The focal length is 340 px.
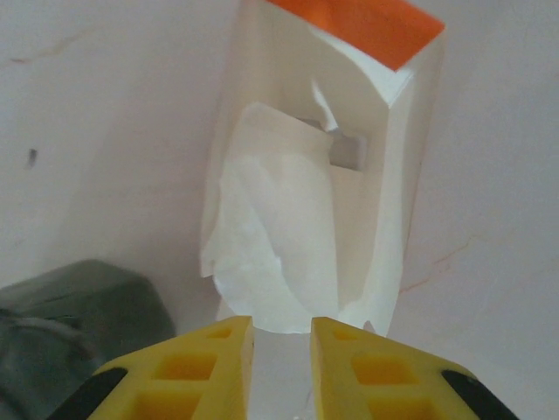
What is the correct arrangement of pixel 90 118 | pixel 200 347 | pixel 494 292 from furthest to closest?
pixel 494 292, pixel 90 118, pixel 200 347

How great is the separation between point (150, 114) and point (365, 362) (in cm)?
18.6

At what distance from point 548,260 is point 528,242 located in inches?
0.70

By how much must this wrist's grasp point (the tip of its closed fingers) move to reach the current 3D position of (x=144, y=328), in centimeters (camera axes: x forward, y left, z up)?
(9.4, 7.5, -3.2)

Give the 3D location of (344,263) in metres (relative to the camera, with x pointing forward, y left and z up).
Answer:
(0.213, -0.041, -0.033)

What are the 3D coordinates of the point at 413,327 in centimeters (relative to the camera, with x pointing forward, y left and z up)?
(21.6, -8.6, -7.4)

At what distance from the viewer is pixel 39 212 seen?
7.79 inches

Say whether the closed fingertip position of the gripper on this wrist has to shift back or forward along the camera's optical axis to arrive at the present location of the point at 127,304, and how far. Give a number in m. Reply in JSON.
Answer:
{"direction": "forward", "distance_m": 0.095}

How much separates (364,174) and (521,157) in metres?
0.109

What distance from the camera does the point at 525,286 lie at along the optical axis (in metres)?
0.224

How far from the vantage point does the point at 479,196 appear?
222mm

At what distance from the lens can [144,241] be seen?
0.203 meters

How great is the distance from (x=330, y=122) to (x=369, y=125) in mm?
23

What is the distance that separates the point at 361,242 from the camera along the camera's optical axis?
21.5 cm

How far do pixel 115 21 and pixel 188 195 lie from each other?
11.3 cm

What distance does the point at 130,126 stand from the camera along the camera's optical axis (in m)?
0.203

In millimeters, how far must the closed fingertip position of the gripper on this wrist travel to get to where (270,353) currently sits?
126

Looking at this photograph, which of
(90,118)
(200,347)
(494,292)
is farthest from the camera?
(494,292)

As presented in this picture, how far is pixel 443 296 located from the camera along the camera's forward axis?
21.9 cm

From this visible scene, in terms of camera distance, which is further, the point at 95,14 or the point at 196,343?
the point at 95,14

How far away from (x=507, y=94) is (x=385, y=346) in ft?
0.743

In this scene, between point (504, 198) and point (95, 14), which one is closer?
point (95, 14)

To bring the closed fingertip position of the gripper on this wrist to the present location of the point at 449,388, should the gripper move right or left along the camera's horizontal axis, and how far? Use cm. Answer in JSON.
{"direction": "right", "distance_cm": 2.8}

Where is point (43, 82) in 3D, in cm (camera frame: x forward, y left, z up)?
(19.9, 13.8, 7.5)

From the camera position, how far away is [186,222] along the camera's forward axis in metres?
0.205

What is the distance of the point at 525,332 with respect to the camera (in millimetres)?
223

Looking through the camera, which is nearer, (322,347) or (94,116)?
(322,347)
